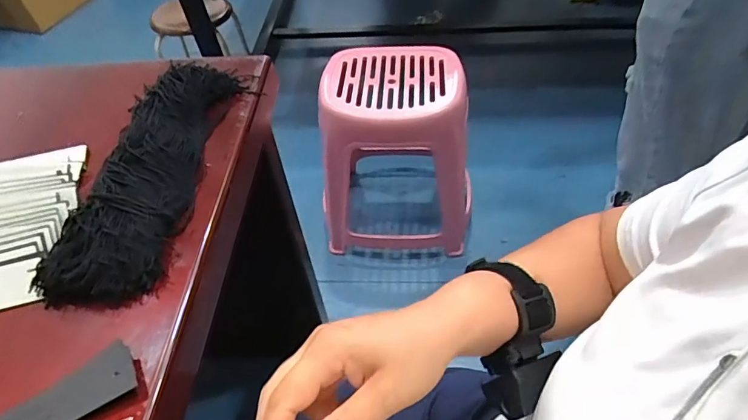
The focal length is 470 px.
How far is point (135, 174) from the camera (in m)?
0.42
